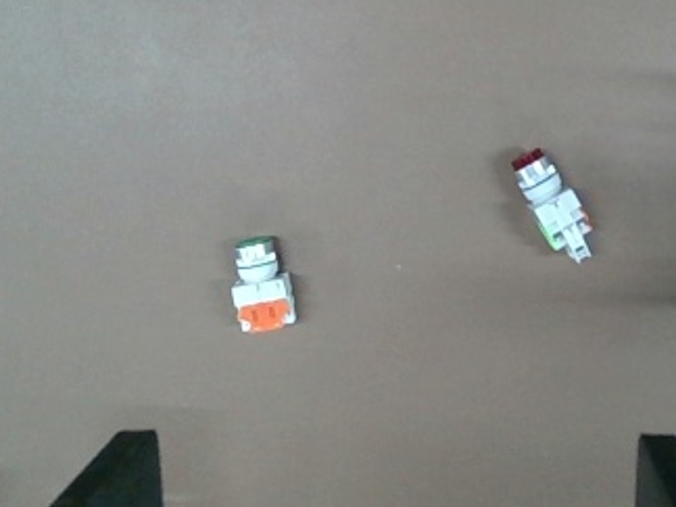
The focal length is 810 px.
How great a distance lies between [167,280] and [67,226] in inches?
3.14

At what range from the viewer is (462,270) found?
59.2cm

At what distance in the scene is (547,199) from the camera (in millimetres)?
547

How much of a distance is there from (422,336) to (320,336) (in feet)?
0.245

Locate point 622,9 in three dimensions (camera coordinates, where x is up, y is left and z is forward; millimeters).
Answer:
(176, -205, 550)

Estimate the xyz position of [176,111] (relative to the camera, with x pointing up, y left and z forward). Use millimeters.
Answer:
(101, 113, 585)

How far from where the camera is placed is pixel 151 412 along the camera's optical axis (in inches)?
24.64

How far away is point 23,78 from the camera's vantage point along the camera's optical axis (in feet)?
1.928

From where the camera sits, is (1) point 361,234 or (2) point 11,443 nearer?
(1) point 361,234

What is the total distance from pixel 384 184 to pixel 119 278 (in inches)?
7.92

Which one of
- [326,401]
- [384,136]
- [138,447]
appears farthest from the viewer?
[326,401]

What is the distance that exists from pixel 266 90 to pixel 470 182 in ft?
0.526

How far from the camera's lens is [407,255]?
59.3 cm

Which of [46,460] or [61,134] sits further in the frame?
[46,460]

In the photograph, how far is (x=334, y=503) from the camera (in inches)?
24.81

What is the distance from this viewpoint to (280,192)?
59.1cm

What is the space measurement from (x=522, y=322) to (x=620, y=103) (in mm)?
177

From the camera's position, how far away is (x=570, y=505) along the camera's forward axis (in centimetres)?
61.9

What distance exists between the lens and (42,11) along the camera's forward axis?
578 millimetres

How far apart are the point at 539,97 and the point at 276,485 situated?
1.136ft

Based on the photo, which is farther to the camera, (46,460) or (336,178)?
(46,460)

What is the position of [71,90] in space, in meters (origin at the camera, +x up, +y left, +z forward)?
(0.115, 0.185, 0.587)

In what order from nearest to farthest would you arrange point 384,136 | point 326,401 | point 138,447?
point 138,447 < point 384,136 < point 326,401
